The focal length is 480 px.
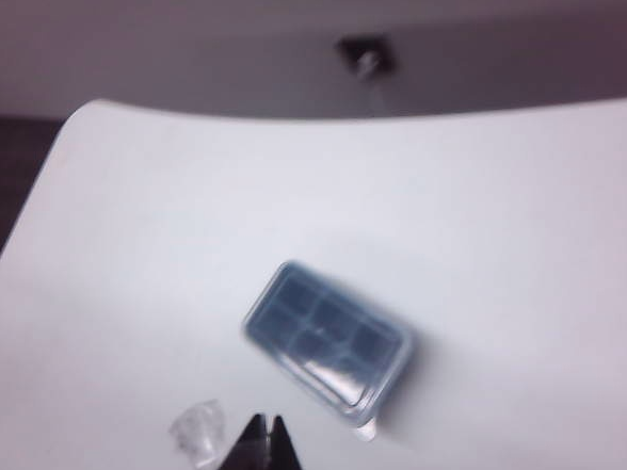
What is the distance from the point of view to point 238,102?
3.982ft

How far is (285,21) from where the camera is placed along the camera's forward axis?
86.1 cm

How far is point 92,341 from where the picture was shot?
0.460 metres

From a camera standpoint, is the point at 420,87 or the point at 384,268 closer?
the point at 384,268

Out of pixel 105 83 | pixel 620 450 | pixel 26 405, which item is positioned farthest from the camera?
pixel 105 83

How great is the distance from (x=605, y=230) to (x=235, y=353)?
27.3 cm

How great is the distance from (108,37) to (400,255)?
40.36 inches

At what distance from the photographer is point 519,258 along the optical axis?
31.5 centimetres

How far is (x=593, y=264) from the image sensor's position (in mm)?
295

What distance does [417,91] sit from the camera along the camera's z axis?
3.086 feet

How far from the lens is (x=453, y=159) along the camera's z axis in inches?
14.32

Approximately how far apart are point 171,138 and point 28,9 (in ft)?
2.755

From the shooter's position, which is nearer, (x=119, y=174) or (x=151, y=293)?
(x=151, y=293)

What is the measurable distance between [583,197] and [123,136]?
47.2cm

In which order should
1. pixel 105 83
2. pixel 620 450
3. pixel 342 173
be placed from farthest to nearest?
1. pixel 105 83
2. pixel 342 173
3. pixel 620 450

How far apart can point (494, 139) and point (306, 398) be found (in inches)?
9.09

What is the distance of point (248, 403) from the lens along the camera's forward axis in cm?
36.2

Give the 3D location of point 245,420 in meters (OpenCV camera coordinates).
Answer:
(-0.050, 0.137, 0.358)

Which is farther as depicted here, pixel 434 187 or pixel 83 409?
pixel 83 409

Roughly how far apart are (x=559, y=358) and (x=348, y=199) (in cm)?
18.7

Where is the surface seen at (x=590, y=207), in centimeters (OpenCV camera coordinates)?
(17.5, -1.8, 30.8)

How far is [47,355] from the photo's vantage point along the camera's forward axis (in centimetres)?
48.0

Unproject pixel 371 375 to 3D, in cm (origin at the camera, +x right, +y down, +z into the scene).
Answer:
(3.5, 8.5, 29.5)
